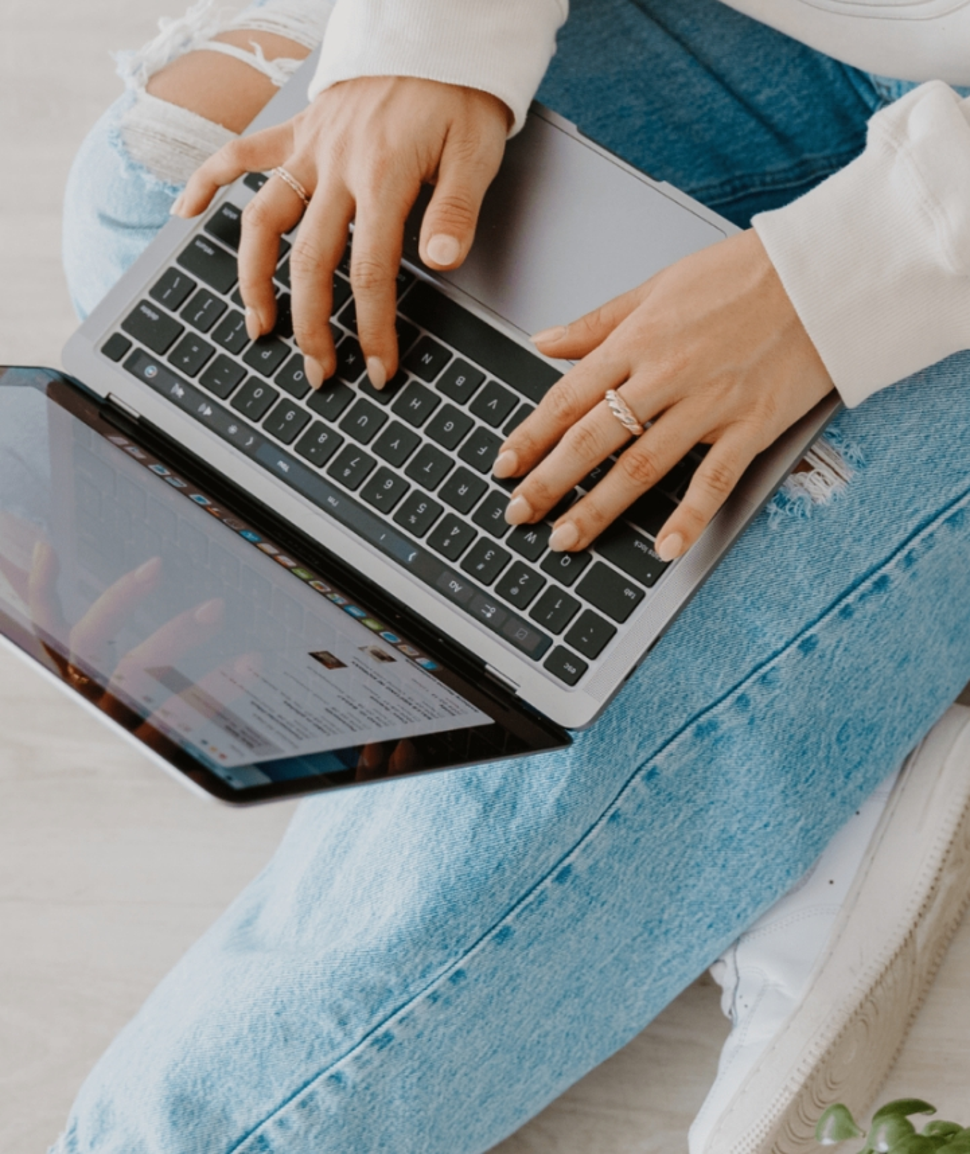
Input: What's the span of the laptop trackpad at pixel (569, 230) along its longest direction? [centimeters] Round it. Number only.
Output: 15
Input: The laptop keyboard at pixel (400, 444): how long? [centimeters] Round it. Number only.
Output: 27
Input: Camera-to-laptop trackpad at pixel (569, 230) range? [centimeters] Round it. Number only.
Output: 77
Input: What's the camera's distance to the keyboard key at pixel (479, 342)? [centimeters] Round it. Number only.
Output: 76
